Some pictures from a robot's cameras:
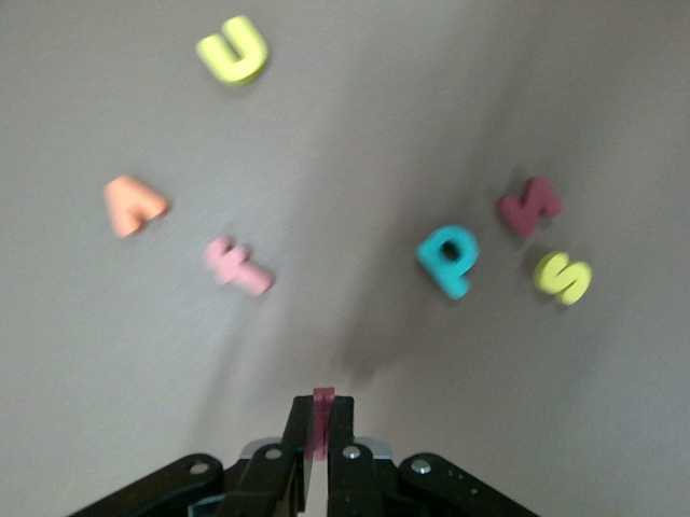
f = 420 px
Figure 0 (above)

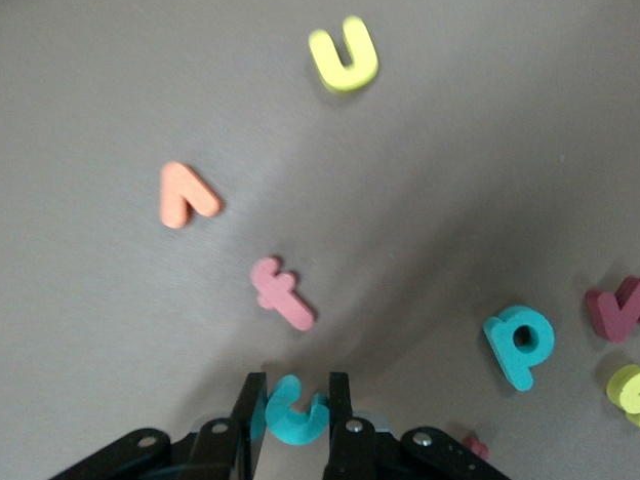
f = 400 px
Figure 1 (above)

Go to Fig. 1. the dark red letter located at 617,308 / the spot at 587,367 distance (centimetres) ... 3
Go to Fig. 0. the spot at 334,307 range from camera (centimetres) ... 20
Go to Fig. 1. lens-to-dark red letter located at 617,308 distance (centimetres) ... 16
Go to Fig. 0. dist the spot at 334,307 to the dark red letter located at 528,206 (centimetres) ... 11
